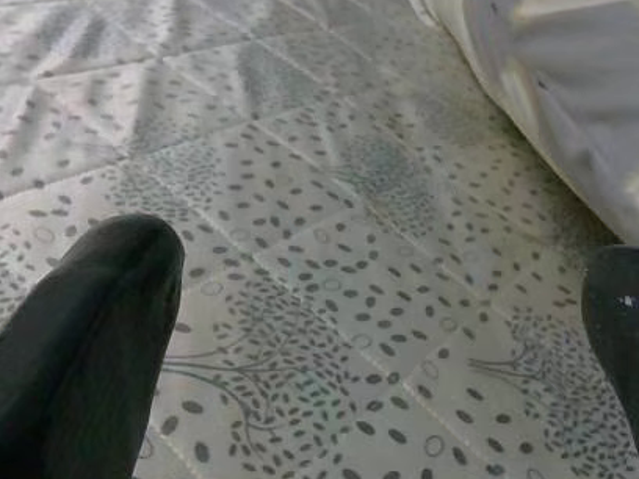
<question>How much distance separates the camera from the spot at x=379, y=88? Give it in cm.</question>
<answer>~52.3 centimetres</answer>
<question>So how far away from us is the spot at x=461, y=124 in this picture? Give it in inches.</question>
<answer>~20.3 inches</answer>
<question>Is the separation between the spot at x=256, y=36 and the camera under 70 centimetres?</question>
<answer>yes</answer>
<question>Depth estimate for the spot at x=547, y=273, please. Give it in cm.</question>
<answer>~39.1 centimetres</answer>
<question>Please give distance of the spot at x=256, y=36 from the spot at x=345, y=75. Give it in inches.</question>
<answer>~3.3 inches</answer>
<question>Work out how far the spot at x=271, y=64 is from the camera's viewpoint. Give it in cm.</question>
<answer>~50.3 centimetres</answer>
